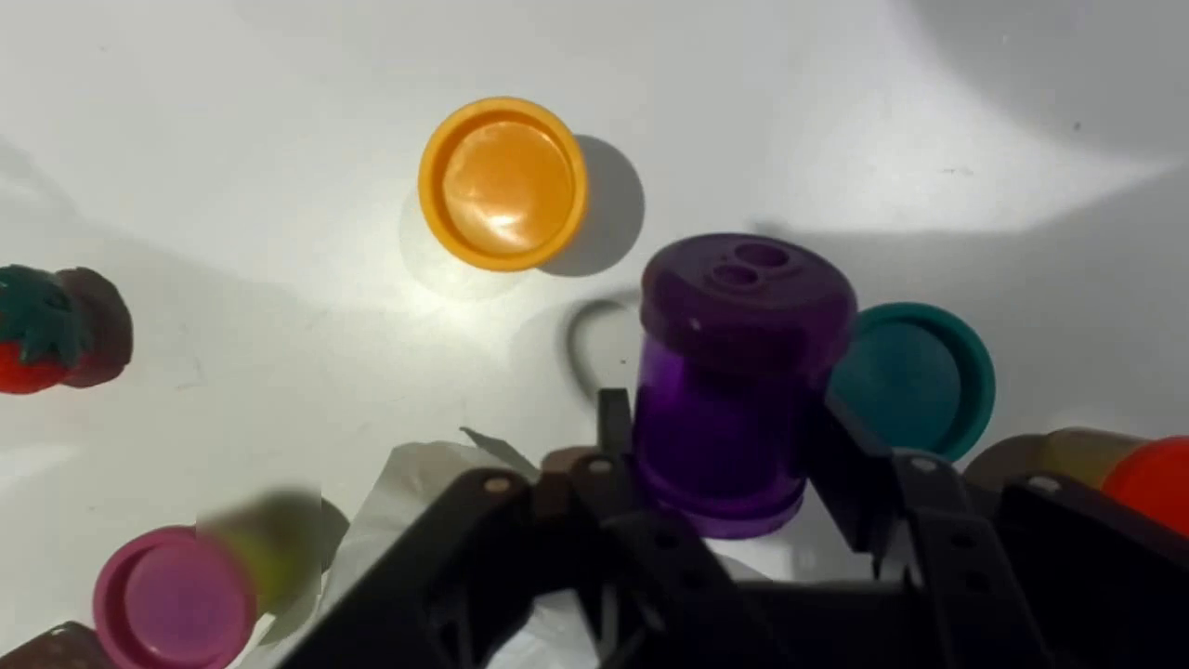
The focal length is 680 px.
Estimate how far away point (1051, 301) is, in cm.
24.6
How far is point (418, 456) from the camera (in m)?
0.24
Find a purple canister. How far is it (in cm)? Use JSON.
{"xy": [749, 300], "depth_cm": 13.1}
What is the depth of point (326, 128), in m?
0.26
